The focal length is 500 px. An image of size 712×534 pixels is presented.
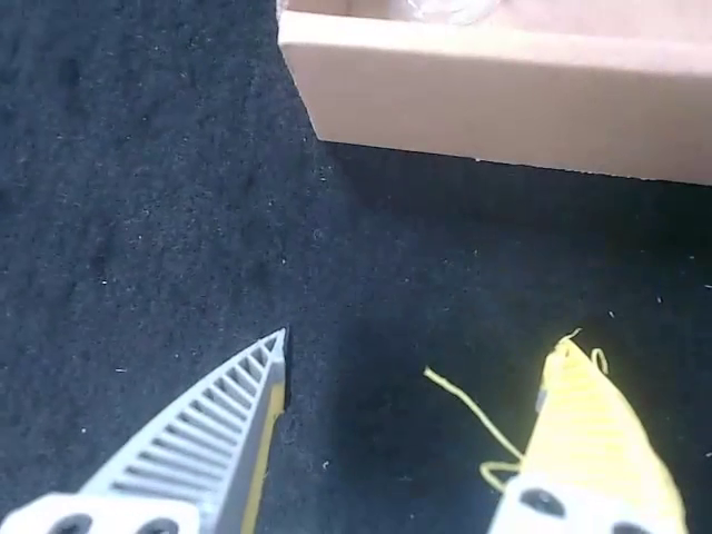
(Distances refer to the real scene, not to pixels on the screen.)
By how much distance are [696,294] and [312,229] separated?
0.120 metres

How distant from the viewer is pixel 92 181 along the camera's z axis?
0.627 feet

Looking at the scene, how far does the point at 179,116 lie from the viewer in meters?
0.191

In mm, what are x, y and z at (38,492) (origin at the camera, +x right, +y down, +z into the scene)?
(-103, 78, 171)

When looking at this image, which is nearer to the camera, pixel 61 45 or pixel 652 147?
pixel 652 147

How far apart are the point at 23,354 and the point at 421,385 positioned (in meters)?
0.139

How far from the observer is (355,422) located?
15.7 cm

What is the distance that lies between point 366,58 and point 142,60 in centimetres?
11.8

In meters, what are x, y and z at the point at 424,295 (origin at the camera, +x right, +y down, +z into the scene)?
(0.026, 0.011, 0.163)

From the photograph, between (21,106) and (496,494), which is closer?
(496,494)

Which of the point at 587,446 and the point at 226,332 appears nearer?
the point at 587,446

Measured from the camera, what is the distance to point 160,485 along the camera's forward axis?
0.268 ft

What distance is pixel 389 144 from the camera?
0.568 ft

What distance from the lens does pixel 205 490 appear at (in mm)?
83

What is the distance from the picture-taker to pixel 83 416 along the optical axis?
0.174m

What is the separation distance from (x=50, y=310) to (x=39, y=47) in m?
0.111

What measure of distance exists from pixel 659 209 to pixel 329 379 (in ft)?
0.380

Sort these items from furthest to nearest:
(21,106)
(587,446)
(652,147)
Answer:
(21,106)
(652,147)
(587,446)

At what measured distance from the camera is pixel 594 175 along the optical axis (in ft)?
0.536

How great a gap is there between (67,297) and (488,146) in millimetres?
156

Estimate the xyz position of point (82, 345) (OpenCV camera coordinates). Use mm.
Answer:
(-92, 30, 179)

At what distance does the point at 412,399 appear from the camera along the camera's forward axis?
0.157 meters

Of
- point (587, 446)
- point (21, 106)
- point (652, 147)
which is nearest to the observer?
point (587, 446)
